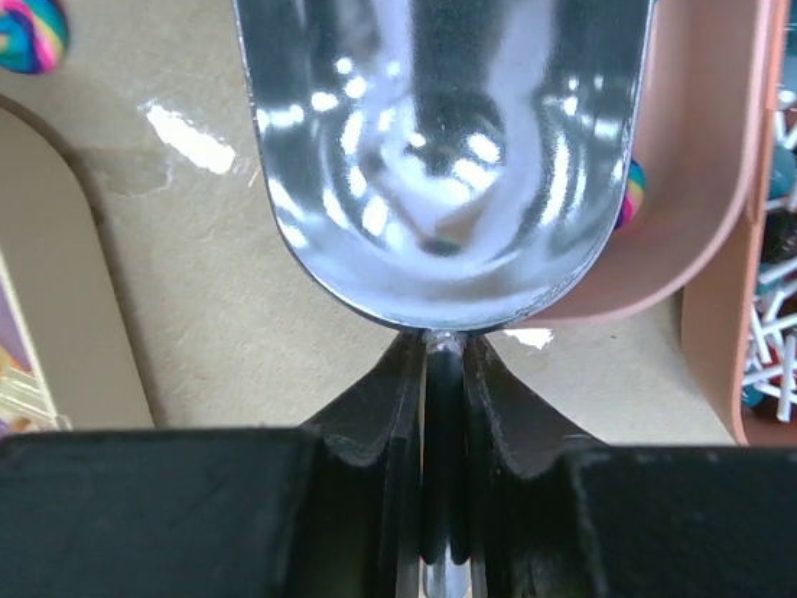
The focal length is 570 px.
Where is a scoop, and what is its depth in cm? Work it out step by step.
Location: (445, 62)
Edge pixels: (263, 163), (628, 163)
Span in the image = 628 - 263 = 365 px
Physical span ≈ 6.5 cm
Distance from the camera = focal length × physical span / span in the image = 570 × 6.5 / 365 = 10.2 cm
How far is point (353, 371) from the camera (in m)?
0.187
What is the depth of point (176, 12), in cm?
14.8
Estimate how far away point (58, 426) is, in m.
0.144
